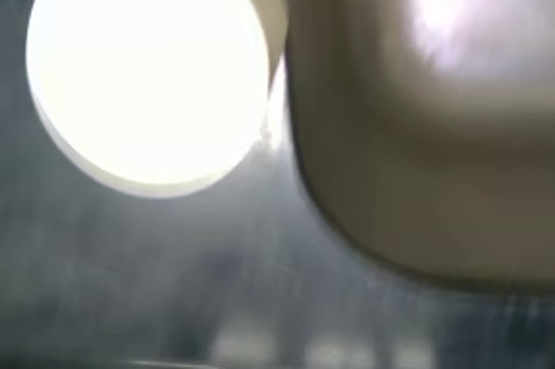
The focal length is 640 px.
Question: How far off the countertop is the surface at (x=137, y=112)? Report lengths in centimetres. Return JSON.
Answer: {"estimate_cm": 9.4}

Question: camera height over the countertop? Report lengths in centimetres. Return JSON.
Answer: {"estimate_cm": 25.7}

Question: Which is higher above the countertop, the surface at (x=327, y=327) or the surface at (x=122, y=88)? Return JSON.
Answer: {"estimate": "surface at (x=122, y=88)"}

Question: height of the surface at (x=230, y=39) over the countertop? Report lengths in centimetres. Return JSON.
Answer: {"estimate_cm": 9.4}

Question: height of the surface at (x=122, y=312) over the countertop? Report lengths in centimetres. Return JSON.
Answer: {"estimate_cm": 0.0}

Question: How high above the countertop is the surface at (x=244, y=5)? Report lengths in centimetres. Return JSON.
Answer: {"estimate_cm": 9.3}

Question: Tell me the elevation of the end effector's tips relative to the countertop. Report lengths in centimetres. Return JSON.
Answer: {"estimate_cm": 17.8}

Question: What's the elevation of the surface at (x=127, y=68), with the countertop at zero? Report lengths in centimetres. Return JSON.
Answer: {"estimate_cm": 9.4}

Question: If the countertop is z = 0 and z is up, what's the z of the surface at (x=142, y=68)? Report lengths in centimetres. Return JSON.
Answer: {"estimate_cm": 9.4}

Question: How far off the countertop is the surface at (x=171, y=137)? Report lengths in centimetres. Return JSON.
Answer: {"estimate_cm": 9.5}

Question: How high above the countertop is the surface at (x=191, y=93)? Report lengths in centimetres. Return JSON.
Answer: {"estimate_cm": 9.4}

